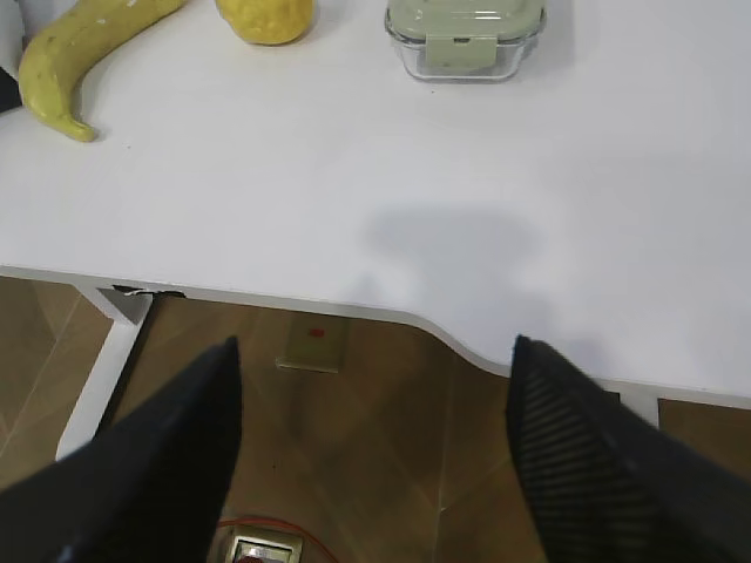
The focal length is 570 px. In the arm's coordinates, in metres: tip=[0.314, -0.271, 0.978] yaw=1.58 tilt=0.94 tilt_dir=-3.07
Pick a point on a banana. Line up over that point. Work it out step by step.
Banana: pixel (61, 53)
Spot straight below the gripper: (398, 495)
Error right in the picture ≈ -0.244 m
Error up in the picture ≈ 0.321 m
Picture right, in the arm's axes = (cos(yaw), sin(yaw)) = (cos(1.58), sin(1.58)) = (-0.009, 1.000)
Picture up, in the arm's axes = (-sin(yaw), cos(yaw)) = (-1.000, -0.009)
Move = error right × picture right + error up × picture up = -0.244 × (-0.009, 1.000) + 0.321 × (-1.000, -0.009) = (-0.319, -0.247) m
Goal = tip + move = (0.314, -0.271) + (-0.319, -0.247) = (-0.005, -0.518) m
Distance to move = √((-0.319)² + (-0.247)²) = 0.403 m
Lined up to begin with (within 0.02 m)? 0.403 ≥ 0.02, so no
